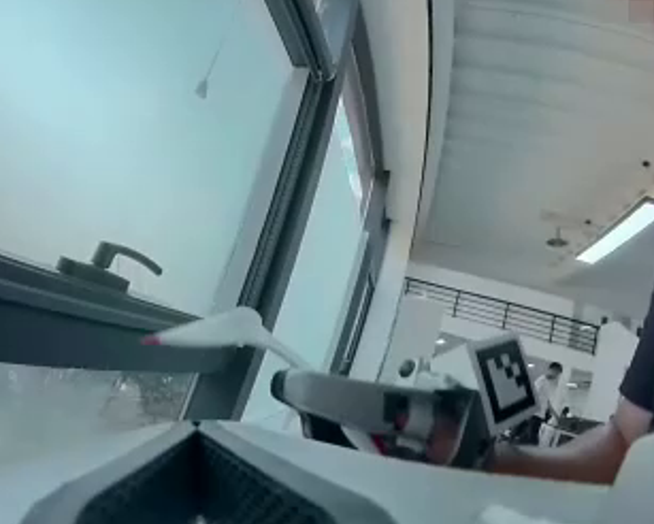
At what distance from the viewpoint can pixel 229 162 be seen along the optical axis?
2.156 ft

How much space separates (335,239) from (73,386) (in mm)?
1464

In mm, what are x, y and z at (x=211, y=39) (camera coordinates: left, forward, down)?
(186, 518, -431)

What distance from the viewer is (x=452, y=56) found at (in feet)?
6.01

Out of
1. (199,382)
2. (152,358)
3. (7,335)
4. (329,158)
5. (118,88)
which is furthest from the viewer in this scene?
(329,158)

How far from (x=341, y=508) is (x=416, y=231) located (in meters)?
3.98

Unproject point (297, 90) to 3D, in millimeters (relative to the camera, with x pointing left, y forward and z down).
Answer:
(58, 857, -478)

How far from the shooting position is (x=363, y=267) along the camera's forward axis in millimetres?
2467

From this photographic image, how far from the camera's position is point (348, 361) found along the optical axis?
2958 mm

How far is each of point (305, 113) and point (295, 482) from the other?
89.5cm

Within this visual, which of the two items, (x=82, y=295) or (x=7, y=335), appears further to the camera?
(x=82, y=295)

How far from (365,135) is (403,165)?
21.30 inches

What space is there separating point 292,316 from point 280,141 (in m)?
0.70

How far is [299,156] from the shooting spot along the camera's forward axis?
31.99 inches

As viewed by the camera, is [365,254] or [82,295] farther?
[365,254]

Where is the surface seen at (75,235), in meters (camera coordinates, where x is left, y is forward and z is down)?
(0.309, 0.319, -0.035)

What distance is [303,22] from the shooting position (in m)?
0.71

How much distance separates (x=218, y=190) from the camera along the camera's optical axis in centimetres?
63.8

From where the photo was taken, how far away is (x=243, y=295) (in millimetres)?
715

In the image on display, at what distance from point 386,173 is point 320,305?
1.45 m

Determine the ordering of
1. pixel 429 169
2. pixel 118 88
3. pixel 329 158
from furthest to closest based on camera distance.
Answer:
1. pixel 429 169
2. pixel 329 158
3. pixel 118 88

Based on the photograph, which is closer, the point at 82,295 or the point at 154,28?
the point at 82,295

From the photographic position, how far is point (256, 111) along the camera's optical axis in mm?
737
